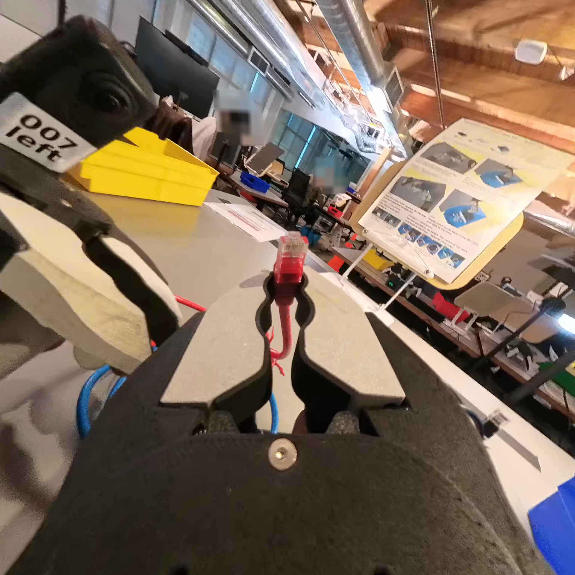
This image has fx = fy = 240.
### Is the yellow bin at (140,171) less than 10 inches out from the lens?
No.

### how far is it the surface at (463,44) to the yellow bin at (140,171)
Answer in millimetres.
Close to 5021 millimetres.

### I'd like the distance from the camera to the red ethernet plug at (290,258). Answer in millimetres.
The depth is 107 millimetres.

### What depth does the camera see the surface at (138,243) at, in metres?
Estimated at 0.384 metres.

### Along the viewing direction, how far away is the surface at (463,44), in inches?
130.7 inches, roughly.

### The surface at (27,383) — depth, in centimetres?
The surface at (27,383) sits about 17.3 centimetres away.

